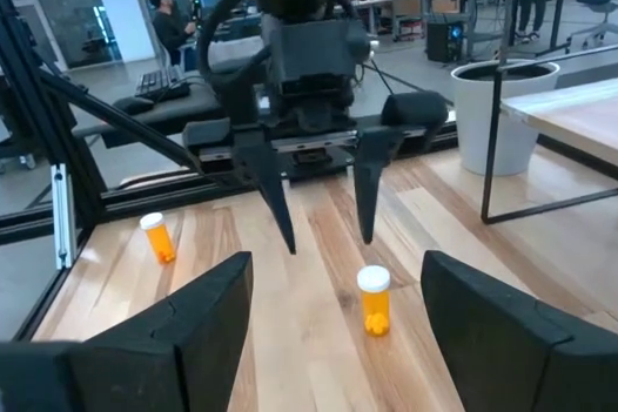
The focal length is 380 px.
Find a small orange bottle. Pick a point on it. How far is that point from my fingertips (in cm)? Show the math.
Where the fingertips would meet: at (339, 267), depth ≈ 10.9 cm
Small orange bottle: at (153, 220), depth ≈ 46.2 cm
Forward = object depth - fingertip depth = 46.2 - 10.9 = 35.3 cm
Right of the fingertips ≈ -19.3 cm
Down from the fingertips ≈ 0.3 cm
Total distance = √(forward² + right² + down²) = √(35.3² + (-19.3)² + 0.3²) = 40.2 cm
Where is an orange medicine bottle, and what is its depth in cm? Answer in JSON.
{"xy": [373, 278], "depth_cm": 31.0}
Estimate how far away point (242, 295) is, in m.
0.090
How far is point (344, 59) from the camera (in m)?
0.231
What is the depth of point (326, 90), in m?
0.265
